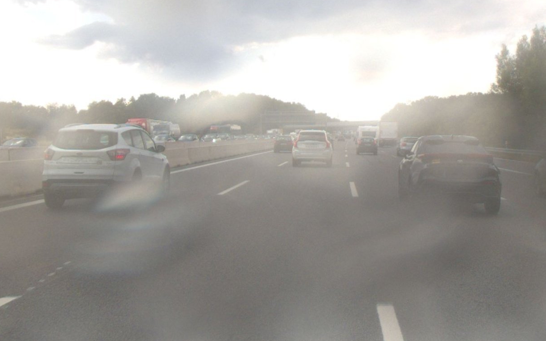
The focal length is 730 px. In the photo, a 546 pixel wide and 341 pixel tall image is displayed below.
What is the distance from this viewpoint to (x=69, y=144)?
12969 mm

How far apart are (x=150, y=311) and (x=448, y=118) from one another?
7807 mm

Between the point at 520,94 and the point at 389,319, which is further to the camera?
the point at 520,94

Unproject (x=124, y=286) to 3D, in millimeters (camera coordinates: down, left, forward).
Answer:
(1129, 1515, 7685)

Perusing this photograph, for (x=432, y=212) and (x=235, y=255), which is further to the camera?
(x=432, y=212)

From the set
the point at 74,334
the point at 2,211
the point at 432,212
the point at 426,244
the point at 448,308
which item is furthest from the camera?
the point at 2,211

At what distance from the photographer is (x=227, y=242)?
1084cm

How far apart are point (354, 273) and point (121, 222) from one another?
20.2ft

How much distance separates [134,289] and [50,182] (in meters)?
6.00

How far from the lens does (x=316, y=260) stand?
29.6 ft

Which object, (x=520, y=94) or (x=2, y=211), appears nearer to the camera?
(x=2, y=211)

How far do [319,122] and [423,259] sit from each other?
24.8 meters

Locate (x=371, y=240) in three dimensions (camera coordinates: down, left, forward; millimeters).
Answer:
(989, -1449, 10660)

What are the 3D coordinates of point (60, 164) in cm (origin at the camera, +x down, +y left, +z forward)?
(-11, 361, 1281)

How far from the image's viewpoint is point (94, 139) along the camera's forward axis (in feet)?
43.7

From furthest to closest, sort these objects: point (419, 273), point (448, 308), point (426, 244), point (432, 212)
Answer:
point (432, 212), point (426, 244), point (419, 273), point (448, 308)

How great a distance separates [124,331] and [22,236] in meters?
6.80

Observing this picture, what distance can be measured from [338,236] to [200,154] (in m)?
30.4

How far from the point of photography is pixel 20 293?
7.34 meters

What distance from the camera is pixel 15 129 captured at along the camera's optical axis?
12.9 m

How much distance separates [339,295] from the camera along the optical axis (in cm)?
711

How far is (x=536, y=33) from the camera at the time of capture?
170 feet

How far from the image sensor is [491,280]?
7.88 m
